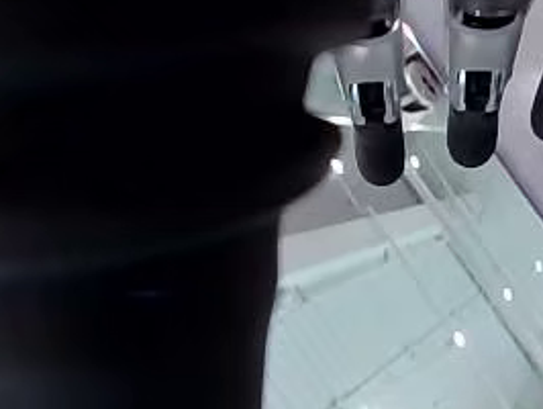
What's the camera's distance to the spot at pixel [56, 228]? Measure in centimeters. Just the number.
5.1
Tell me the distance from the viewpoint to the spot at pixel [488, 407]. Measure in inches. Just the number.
25.0
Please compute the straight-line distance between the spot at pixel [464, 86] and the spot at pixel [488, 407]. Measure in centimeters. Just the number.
56.2
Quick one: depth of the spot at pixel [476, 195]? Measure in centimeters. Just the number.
62.2
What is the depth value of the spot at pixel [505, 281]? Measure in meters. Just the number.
0.610
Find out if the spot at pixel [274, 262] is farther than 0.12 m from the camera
no
